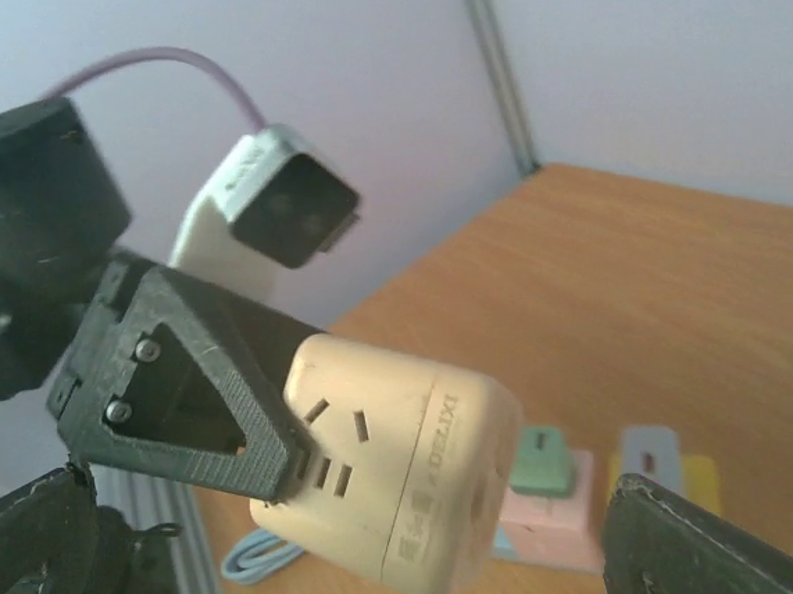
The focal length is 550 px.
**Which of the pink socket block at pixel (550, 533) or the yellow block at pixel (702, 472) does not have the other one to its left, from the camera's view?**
the pink socket block

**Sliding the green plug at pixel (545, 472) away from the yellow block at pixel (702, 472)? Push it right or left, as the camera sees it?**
left

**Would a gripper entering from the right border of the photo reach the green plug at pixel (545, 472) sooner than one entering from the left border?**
yes

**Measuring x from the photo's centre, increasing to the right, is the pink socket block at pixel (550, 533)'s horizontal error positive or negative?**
positive

